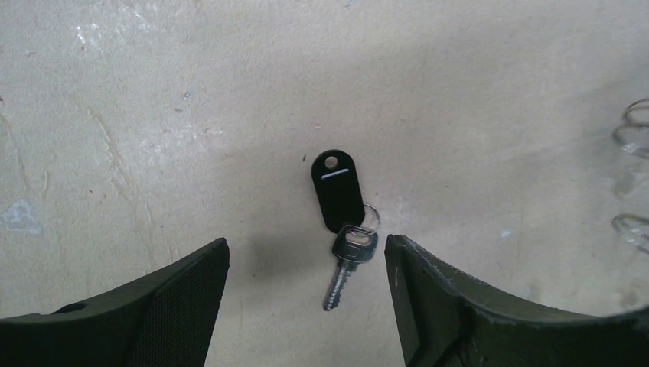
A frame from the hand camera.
To be in line with the key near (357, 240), the fingertips should slide 0.9 inches right.
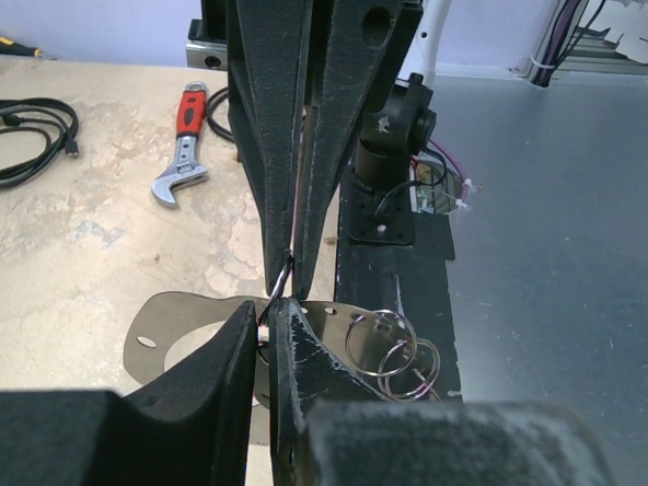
To be in line with the red-handled wrench near (186, 173), the fingertips should slide 4.8 inches left.
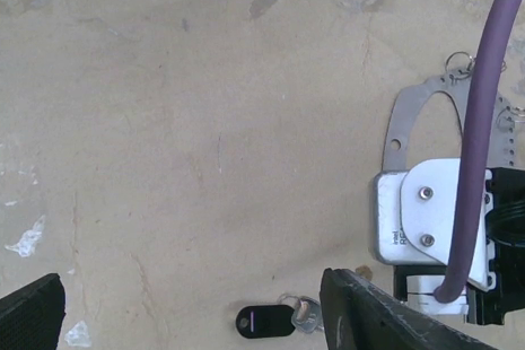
To be in line with the black tag, the fingertips should slide 1.3 inches right.
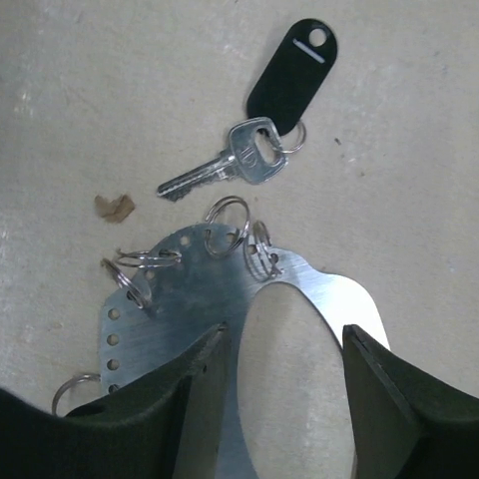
To be in line with the silver key, the fingertips should slide 0.8 inches left.
